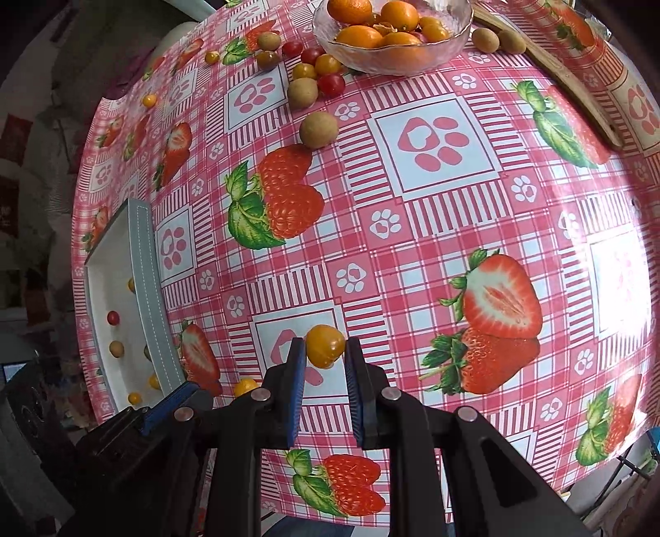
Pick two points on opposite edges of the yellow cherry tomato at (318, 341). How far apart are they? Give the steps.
Physical span ~ 2.0 cm
Opposite edges: (307, 333), (338, 358)
Apparent span = sqrt((338 - 307)**2 + (358 - 333)**2) = 40 px
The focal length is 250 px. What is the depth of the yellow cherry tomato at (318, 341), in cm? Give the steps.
Depth = focal length * physical span / apparent span = 250 * 2.0 / 40 = 12.5 cm
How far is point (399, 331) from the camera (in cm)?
15.1
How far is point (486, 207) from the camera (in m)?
0.128
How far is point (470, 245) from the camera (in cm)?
13.3
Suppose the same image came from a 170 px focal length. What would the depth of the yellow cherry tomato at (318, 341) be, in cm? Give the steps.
Depth = focal length * physical span / apparent span = 170 * 2.0 / 40 = 8.5 cm
